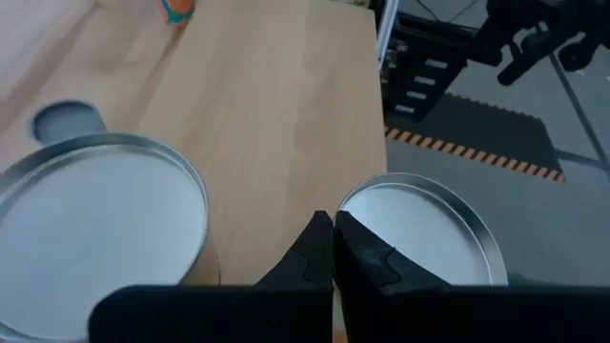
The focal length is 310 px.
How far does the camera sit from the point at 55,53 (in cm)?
43.2

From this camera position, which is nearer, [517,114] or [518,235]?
[518,235]

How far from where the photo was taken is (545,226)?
4.748 feet

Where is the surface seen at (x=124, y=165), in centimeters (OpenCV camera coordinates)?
(-6.7, -0.3, 11.3)

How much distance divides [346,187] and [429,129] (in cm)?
152.5

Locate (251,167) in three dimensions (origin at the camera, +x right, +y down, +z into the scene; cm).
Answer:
(-4.2, -0.5, 23.4)

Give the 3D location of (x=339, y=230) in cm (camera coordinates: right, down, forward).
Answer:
(0.9, 1.6, 8.7)

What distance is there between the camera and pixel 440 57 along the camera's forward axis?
0.62 metres

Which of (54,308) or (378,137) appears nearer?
(54,308)

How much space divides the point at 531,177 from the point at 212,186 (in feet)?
6.09

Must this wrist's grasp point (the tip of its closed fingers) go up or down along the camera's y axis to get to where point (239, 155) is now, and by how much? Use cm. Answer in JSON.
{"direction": "up", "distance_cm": 3.3}

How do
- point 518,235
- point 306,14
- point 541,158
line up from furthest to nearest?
point 541,158 > point 518,235 > point 306,14

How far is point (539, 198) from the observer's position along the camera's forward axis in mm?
1534

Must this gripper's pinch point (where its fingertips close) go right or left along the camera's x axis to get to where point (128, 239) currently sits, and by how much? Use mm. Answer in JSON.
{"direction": "left", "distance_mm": 69}

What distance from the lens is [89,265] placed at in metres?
0.10

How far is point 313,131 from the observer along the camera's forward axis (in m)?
0.26

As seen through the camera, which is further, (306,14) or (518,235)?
(518,235)

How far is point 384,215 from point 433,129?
1646mm

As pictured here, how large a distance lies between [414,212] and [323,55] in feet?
0.77

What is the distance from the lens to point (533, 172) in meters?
1.62

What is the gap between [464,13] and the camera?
6.720ft

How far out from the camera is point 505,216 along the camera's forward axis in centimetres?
142.9

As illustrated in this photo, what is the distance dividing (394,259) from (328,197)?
0.538ft

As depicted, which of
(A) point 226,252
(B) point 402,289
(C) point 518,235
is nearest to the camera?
(B) point 402,289

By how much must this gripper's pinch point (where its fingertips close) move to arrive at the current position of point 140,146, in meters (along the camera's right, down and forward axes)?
(-0.073, -0.030, 0.007)

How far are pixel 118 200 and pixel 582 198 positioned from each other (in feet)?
6.96

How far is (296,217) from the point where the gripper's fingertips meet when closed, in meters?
0.11
